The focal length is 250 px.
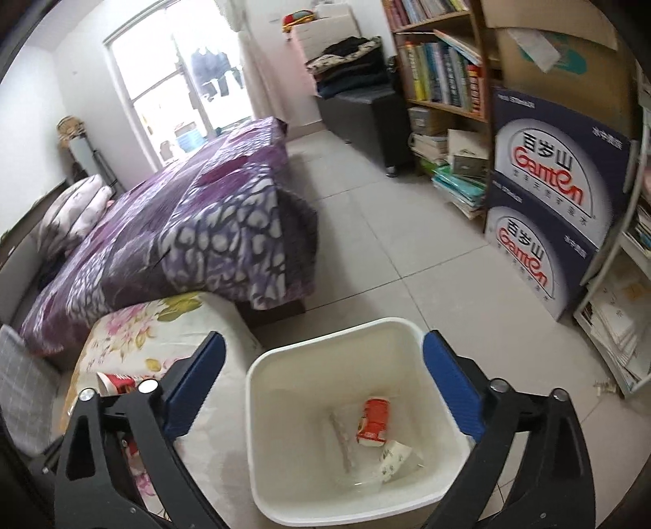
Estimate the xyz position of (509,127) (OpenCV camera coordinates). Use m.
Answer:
(0.426, -0.321, 0.396)

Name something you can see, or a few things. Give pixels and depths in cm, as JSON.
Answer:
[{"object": "bin", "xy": [261, 440], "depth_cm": 23.3}, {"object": "red cup", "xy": [373, 421], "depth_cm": 36.4}]

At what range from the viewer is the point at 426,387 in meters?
0.267

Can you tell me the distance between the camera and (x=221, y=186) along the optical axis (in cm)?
56.1

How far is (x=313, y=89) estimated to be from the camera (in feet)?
6.210

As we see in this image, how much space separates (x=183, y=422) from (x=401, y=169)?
1231mm

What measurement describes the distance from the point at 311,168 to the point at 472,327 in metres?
1.261

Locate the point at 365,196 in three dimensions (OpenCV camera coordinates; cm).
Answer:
(17.0, -29.3, 103.0)

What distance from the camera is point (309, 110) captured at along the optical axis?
80.46 inches

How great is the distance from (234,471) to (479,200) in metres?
0.825

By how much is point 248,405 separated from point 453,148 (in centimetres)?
84.4

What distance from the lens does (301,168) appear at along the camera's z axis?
1.485 m

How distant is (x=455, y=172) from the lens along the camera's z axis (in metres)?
0.663

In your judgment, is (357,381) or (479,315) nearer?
(357,381)

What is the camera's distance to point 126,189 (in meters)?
2.037

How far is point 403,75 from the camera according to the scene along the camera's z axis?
0.743 metres

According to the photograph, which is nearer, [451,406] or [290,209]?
[451,406]

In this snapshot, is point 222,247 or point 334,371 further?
point 222,247
